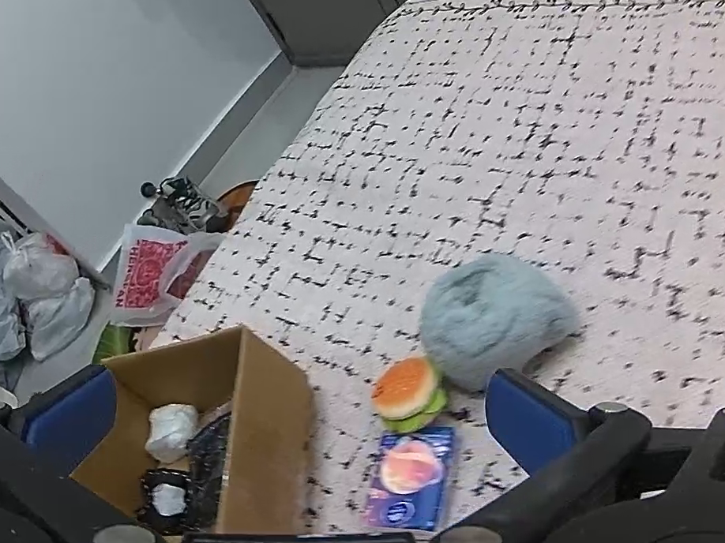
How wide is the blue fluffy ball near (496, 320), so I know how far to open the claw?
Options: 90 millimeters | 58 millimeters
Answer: 90 millimeters
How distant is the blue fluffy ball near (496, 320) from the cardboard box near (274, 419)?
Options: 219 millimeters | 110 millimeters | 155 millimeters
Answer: 155 millimeters
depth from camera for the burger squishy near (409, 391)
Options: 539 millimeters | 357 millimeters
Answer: 357 millimeters
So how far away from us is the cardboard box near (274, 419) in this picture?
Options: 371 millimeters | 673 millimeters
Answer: 371 millimeters
